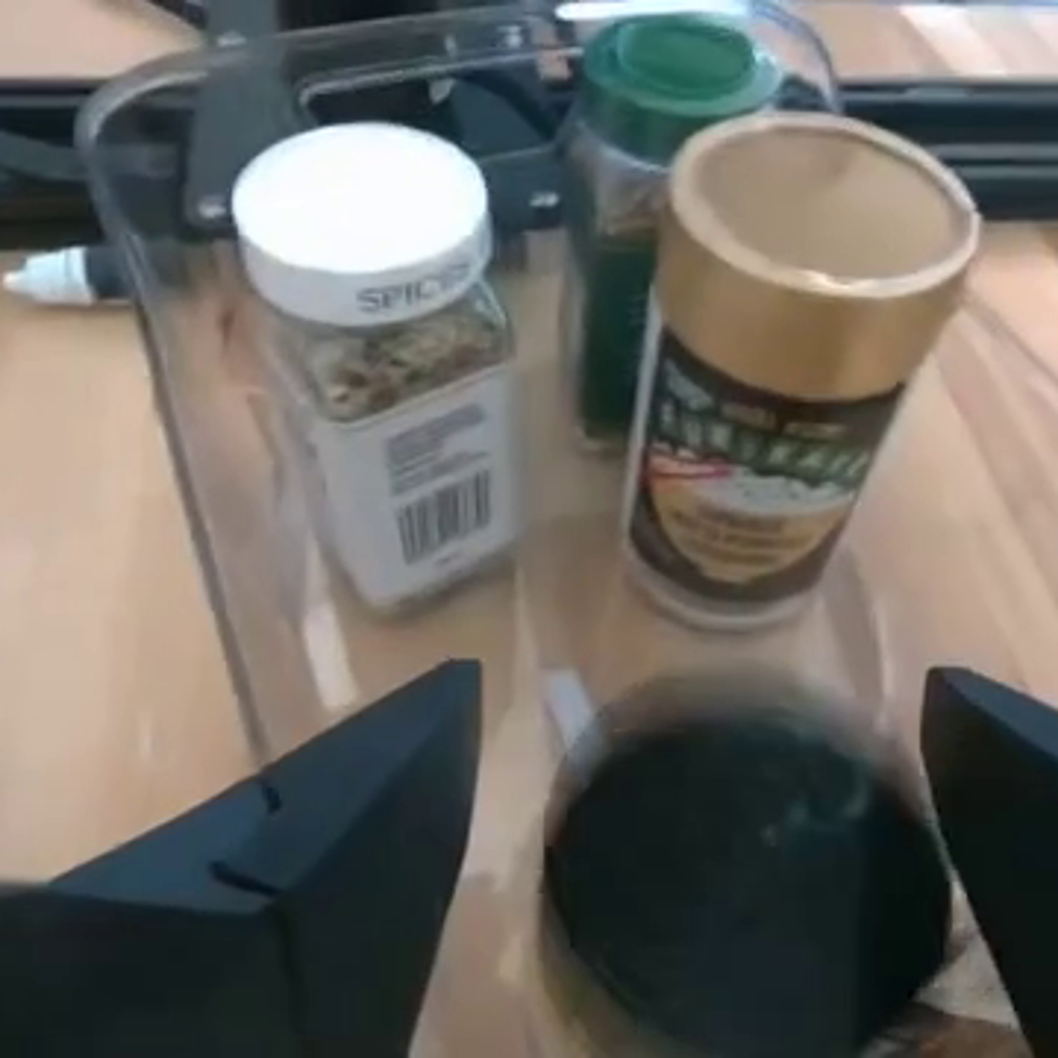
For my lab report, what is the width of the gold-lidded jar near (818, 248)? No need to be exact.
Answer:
50 mm
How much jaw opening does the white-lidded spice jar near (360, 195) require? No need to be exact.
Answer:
45 mm
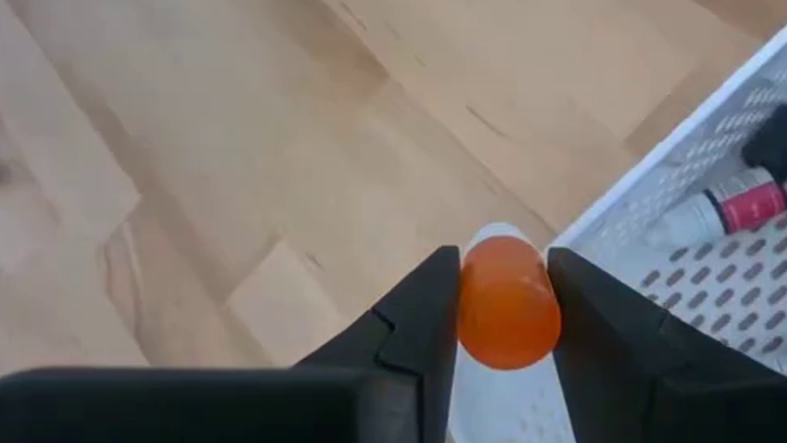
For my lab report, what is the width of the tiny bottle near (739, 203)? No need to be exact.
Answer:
16 mm
